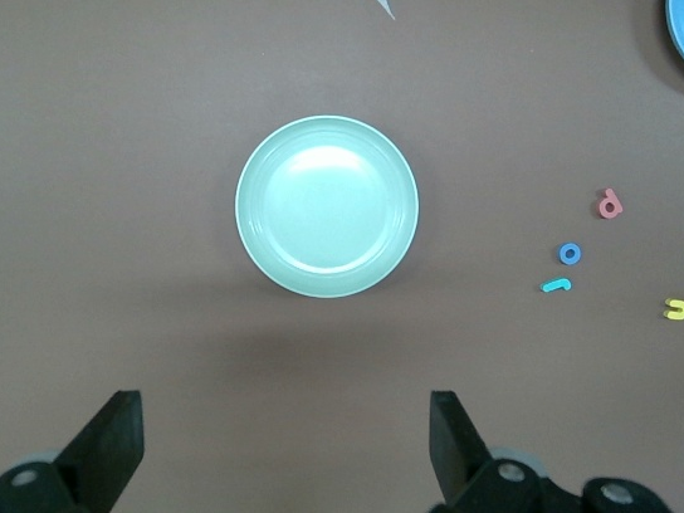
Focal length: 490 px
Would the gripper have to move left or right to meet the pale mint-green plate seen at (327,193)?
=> right
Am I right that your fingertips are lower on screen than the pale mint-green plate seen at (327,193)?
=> yes
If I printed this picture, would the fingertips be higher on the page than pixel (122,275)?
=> no
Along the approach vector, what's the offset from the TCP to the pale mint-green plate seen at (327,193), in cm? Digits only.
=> 38.8
